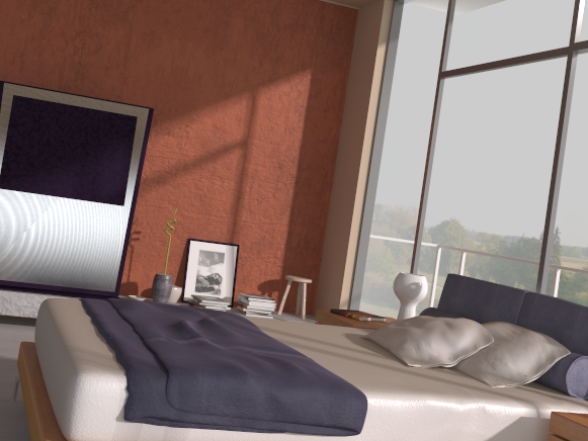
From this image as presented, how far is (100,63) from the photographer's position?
756cm

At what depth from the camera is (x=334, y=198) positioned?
27.0ft

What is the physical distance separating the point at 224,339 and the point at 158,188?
13.3ft

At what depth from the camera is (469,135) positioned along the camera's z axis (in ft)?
79.9

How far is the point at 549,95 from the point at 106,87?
18.3 meters

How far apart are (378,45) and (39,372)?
4641 mm

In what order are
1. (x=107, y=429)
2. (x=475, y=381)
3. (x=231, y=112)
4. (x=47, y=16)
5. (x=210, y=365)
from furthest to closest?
(x=231, y=112), (x=47, y=16), (x=475, y=381), (x=210, y=365), (x=107, y=429)

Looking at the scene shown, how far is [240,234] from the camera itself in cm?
805

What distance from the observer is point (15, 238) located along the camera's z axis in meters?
6.98

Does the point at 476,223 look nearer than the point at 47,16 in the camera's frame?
No

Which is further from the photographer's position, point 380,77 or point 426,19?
point 426,19

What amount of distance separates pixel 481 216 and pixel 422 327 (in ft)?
66.3

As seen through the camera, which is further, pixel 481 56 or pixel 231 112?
pixel 481 56

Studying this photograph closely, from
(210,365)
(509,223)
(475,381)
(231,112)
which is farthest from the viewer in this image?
(509,223)

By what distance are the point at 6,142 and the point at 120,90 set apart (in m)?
1.12

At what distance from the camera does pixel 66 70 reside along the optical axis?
7472 millimetres

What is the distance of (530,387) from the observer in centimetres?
399

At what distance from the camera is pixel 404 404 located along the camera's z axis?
3.45m

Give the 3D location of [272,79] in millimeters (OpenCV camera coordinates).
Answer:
(-192, -1275, 8053)

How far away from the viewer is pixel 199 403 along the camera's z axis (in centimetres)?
315

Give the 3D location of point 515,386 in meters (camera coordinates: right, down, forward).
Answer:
(0.96, 0.72, 3.92)

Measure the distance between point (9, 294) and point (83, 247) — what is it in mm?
653

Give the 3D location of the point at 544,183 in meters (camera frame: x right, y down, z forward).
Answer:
(6.66, -0.98, 23.61)
